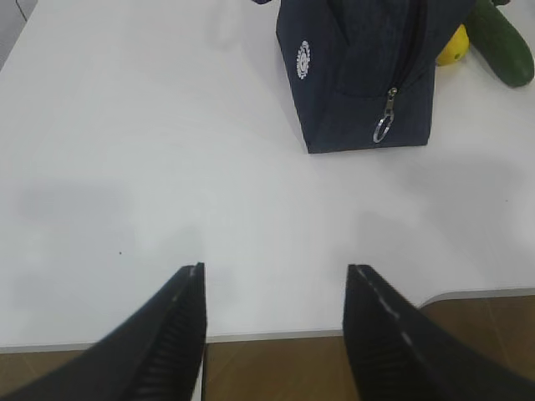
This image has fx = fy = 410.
Operator: What left/right and up/down correction puts the bag seen at x=351, y=75 dead ahead of the jaws?
A: right 6.6 cm / down 3.6 cm B: left 6.6 cm / up 3.6 cm C: left 6.6 cm / down 3.6 cm D: right 6.6 cm / up 3.6 cm
Robot: D
Operator: How far ahead, along the approach direction, is the bag seen at x=351, y=75 from the gripper fingers?
A: 13.5 cm B: 25.3 cm
Robot: B
